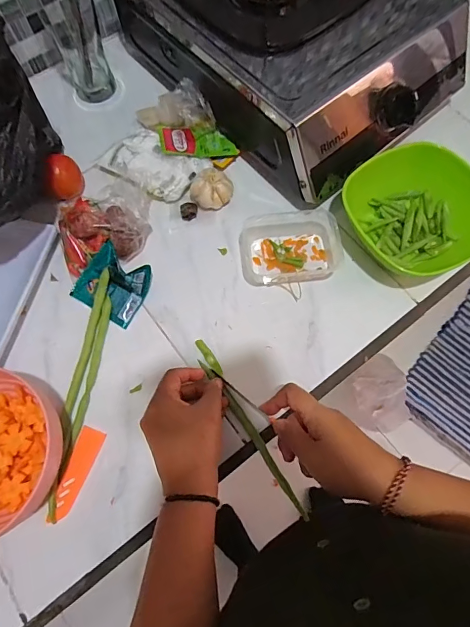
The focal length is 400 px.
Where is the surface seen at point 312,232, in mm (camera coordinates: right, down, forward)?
(93, -98, 485)

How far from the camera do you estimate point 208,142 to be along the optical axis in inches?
20.25

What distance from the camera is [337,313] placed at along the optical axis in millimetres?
448

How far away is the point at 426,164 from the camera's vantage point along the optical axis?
1.513 feet

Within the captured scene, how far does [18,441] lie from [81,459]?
6.3cm

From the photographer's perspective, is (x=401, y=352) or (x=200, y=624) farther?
(x=401, y=352)

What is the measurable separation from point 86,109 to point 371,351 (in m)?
0.501

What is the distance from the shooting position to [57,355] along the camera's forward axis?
44.5 cm

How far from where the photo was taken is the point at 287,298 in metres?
0.456

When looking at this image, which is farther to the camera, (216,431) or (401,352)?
(401,352)

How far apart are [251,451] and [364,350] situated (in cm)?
16.3

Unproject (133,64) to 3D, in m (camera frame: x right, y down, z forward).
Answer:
(-0.148, -0.361, 0.582)

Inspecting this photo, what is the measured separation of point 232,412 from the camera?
41.1 cm

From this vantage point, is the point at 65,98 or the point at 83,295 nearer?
the point at 83,295

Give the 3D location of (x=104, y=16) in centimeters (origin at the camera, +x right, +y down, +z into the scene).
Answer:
(-19.2, -43.7, 58.9)

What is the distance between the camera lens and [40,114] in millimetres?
496

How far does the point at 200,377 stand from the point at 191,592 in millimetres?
184

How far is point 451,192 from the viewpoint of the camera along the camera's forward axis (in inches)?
18.05

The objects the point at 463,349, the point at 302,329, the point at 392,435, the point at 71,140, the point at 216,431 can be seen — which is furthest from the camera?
the point at 463,349

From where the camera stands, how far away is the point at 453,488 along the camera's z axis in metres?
0.322

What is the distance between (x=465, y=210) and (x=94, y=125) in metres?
0.487

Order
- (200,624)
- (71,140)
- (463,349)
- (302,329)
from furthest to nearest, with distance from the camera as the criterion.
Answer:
1. (463,349)
2. (71,140)
3. (302,329)
4. (200,624)

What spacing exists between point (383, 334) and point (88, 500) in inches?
13.79
